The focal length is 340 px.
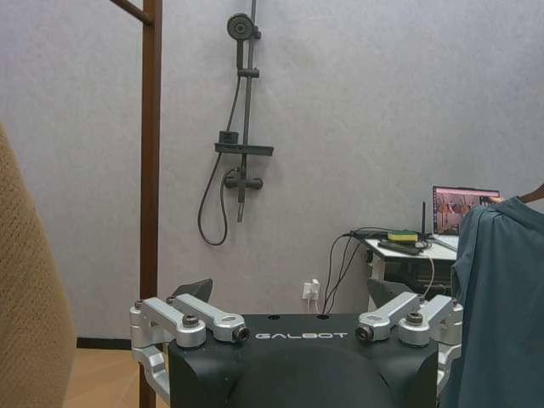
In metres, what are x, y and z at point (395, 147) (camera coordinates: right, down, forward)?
(0.625, -0.314, 1.710)

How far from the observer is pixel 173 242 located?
5.718 feet

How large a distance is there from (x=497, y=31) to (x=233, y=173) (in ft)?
4.897

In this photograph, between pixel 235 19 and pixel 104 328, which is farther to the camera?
pixel 104 328

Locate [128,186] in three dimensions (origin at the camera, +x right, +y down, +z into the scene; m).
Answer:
(-0.738, -0.113, 1.701)

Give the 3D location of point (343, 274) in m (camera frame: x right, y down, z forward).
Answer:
(0.370, 0.349, 1.762)

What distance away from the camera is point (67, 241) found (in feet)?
5.668

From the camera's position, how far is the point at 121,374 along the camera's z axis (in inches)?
62.86

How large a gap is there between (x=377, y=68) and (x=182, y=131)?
1.024 metres

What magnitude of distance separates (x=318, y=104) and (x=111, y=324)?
158.6 cm

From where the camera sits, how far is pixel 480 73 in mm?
1672

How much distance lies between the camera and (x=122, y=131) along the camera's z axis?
5.467ft

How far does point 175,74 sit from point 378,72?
100.6cm

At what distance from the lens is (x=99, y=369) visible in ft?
5.349

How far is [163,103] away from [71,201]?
69.4 cm

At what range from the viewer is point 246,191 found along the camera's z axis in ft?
5.649

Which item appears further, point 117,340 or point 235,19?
point 117,340

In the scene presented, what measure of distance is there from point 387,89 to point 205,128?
0.933 metres

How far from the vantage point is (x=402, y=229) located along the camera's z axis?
1764 millimetres

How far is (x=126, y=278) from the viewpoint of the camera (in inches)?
69.29
